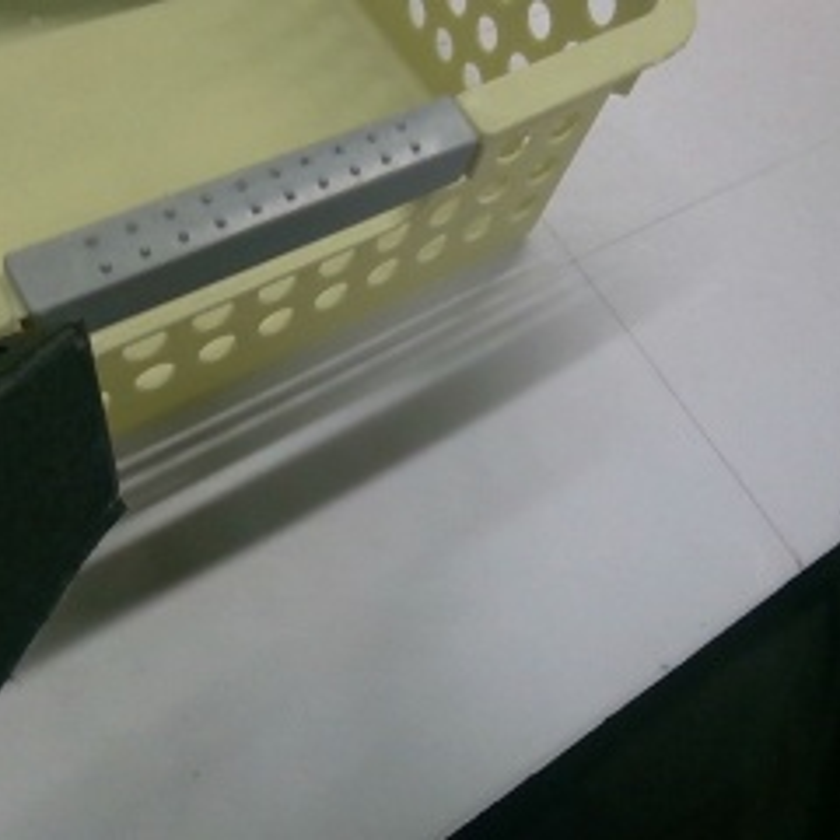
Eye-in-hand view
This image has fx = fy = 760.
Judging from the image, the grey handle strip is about 8 centimetres long.
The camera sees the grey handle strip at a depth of 11 centimetres.
